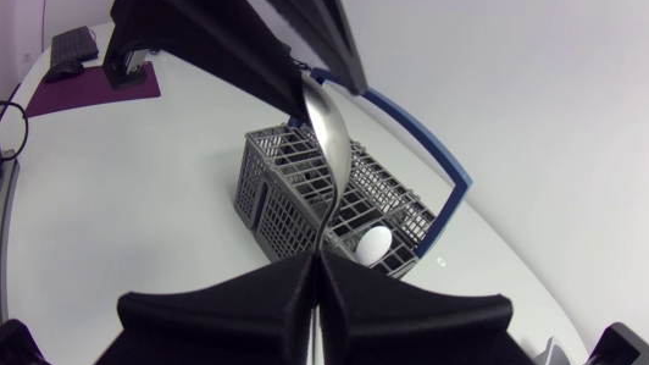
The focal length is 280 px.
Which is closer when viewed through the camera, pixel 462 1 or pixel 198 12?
pixel 198 12

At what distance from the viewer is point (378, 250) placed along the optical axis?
0.698ft

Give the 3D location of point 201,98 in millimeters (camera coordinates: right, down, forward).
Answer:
(-278, -192, 568)

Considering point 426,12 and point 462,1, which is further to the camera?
point 426,12

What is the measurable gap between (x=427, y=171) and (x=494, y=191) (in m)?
0.185

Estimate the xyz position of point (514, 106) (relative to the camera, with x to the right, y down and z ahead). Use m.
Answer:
(0.440, -0.175, 0.516)

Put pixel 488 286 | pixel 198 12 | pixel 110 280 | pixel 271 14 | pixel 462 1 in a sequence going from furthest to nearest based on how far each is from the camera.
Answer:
pixel 271 14
pixel 462 1
pixel 488 286
pixel 110 280
pixel 198 12

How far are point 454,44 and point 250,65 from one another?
2.278 feet

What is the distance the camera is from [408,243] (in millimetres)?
259

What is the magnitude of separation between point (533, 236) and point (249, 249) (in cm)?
63.6

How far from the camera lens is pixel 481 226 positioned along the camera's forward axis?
581mm

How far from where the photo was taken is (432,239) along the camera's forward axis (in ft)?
0.772

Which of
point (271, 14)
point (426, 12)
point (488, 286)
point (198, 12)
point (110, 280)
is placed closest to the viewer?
point (198, 12)

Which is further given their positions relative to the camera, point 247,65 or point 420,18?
point 420,18

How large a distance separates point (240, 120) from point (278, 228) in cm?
33.7

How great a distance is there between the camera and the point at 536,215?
0.518 m

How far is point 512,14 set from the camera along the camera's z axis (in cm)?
44.7

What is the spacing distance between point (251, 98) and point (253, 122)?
0.405ft

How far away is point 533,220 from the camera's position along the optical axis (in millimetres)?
523

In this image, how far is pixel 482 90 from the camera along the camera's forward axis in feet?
1.859

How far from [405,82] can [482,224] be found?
1.410 feet

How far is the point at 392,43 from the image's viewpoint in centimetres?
71.6

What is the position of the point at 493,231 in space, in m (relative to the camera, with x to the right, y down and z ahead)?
(0.417, 0.120, 0.587)
